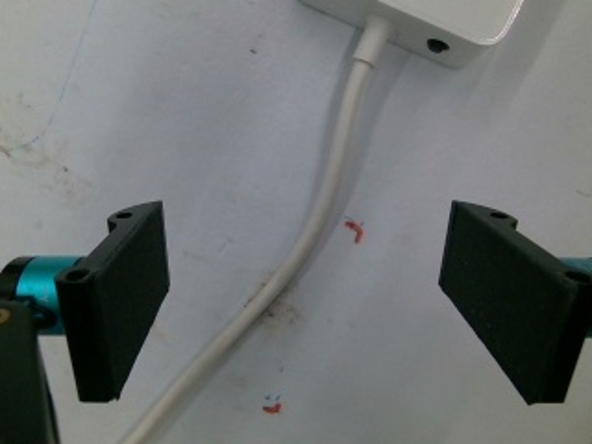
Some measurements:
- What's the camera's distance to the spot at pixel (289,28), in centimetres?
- roughly 17.8 centimetres
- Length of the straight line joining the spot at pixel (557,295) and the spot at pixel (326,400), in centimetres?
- roughly 14.8 centimetres
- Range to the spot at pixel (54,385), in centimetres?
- roughly 19.8 centimetres
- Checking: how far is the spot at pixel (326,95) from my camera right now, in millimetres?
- roughly 181 millimetres
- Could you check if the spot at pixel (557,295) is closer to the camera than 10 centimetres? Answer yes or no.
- yes
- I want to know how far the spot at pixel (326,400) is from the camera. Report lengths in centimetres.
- roughly 19.7 centimetres
